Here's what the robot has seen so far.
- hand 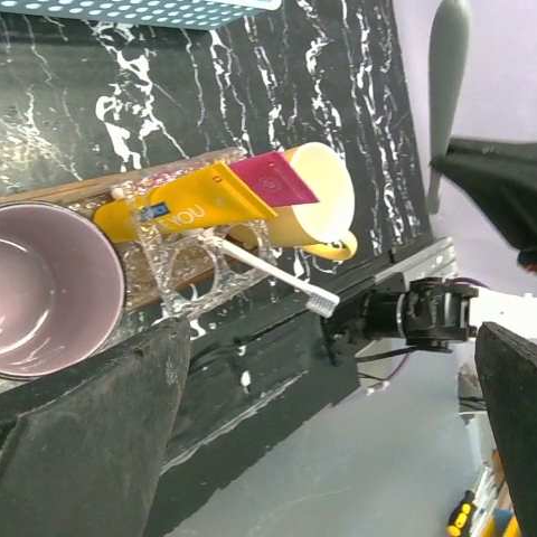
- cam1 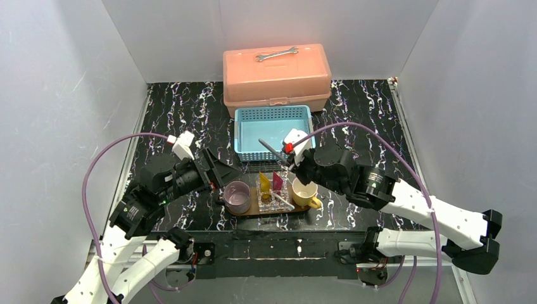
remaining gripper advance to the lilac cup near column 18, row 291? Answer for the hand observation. ~99 mm
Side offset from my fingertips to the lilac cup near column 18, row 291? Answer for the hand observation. left 196 mm
